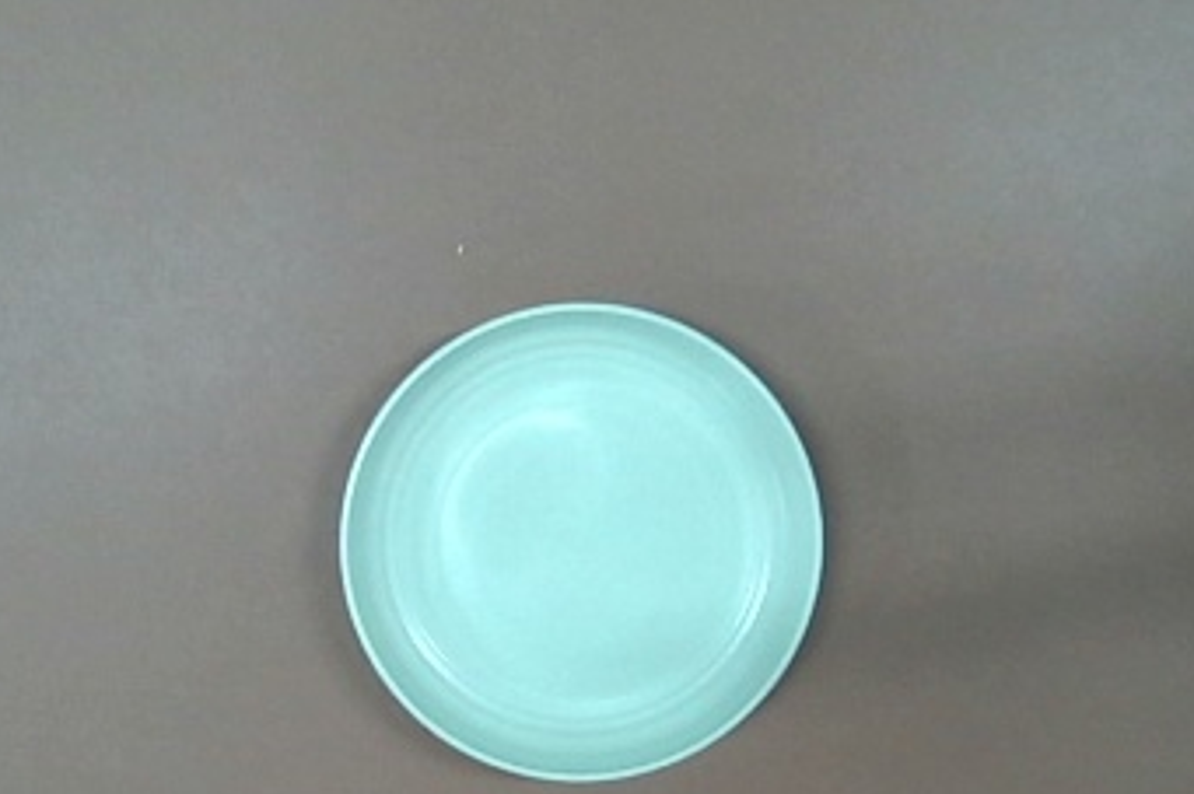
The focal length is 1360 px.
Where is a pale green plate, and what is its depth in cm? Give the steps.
Position in the image: (586, 512)
Edges: (341, 542), (821, 542)
Size in the image = 821 - 341 = 480 px
Physical size ~ 18.7 cm
Depth = focal length * physical size / size in the image = 1360 * 18.7 / 480 = 53.0 cm
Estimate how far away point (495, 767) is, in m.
0.556
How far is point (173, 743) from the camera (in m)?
0.560
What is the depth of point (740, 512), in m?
0.536
